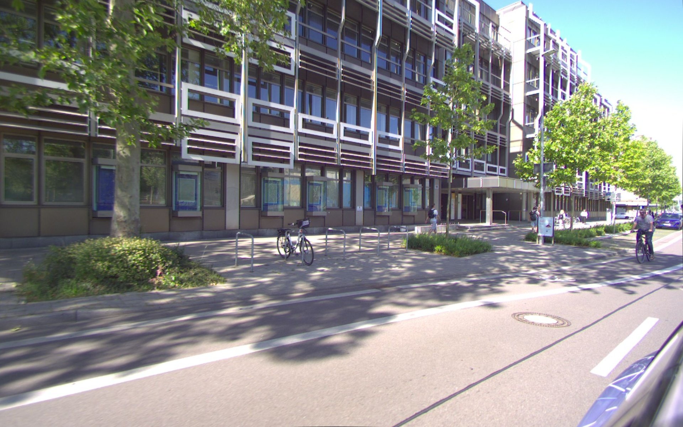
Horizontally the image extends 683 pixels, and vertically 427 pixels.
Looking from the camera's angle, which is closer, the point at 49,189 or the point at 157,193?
the point at 49,189

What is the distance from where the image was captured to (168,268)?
23.2 feet

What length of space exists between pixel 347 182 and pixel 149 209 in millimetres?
10109

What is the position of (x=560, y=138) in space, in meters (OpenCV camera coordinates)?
(12.16, -3.73, 19.25)

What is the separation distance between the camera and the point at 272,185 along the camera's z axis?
16.2 meters

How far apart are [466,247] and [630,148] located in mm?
24079

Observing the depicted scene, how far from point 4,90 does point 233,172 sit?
9.42 metres

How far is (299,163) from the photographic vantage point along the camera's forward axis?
17.3m

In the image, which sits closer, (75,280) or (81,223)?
(75,280)

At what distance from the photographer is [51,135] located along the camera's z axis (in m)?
11.1

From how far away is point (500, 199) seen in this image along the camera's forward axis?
35.7 metres

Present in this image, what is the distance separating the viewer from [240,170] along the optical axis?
1513 centimetres

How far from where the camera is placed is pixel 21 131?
418 inches

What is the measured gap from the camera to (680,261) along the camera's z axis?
11600 millimetres

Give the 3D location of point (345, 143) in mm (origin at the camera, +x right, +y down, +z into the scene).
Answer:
(431, -3127, 17571)

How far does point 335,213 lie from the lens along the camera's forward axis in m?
18.6

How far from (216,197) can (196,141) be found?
2.31 meters

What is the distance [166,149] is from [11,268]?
673 centimetres

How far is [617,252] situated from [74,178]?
65.7ft

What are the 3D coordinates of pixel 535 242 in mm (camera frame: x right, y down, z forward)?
(9112, 1475, 16178)

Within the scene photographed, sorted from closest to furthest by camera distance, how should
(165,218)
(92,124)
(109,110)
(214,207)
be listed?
1. (109,110)
2. (92,124)
3. (165,218)
4. (214,207)

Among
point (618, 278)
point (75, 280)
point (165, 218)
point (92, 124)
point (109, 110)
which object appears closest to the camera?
point (109, 110)

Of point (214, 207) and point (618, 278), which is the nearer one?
point (618, 278)
